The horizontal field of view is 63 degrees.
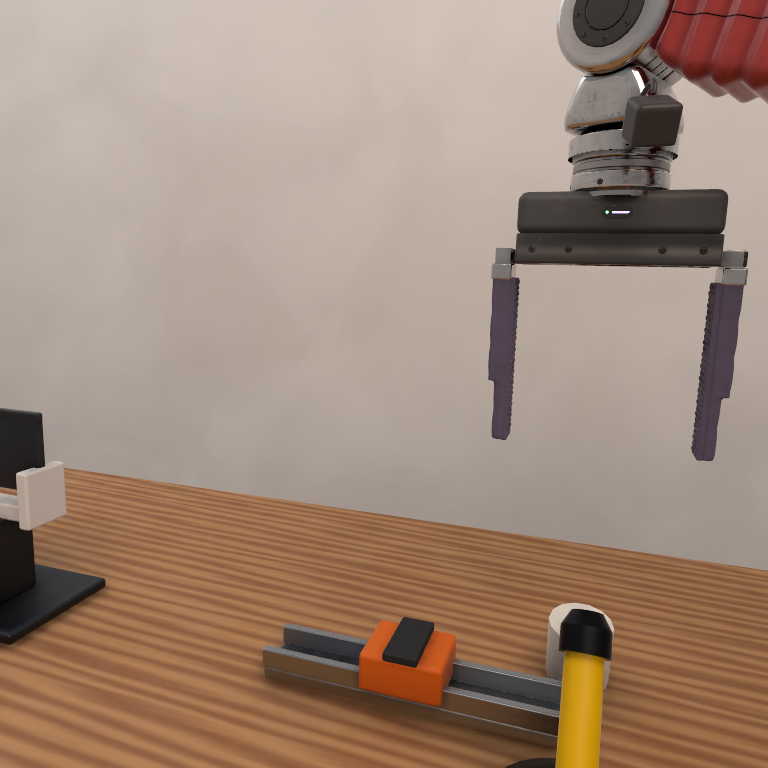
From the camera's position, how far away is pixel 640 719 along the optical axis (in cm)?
53.0

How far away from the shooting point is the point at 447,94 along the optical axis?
1.19m

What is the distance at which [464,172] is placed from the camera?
3.944 feet

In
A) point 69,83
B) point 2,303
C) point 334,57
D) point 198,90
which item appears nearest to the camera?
point 334,57

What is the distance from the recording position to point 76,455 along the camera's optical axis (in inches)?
63.21

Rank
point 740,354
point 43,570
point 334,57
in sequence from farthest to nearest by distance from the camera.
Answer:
1. point 334,57
2. point 740,354
3. point 43,570

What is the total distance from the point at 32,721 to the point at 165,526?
40.7 cm

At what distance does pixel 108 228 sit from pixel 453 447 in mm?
947

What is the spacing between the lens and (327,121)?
4.172 feet

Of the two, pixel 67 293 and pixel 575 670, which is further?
pixel 67 293

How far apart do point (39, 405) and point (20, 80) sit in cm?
78.4

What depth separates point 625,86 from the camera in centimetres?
38.9

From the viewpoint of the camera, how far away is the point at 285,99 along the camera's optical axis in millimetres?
1293

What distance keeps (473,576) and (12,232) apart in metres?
1.44

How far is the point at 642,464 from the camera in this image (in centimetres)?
117.8

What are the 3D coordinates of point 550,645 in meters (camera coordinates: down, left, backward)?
(0.236, -0.150, -0.569)

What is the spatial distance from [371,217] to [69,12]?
862 millimetres

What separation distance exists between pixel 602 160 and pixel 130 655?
0.59 m

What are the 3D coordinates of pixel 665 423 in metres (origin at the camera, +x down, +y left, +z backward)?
(0.072, -0.516, -1.155)

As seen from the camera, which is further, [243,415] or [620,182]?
[243,415]

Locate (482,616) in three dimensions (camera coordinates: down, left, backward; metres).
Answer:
(0.253, -0.107, -0.687)

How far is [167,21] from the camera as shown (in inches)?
53.14

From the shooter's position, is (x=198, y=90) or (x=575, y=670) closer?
(x=575, y=670)
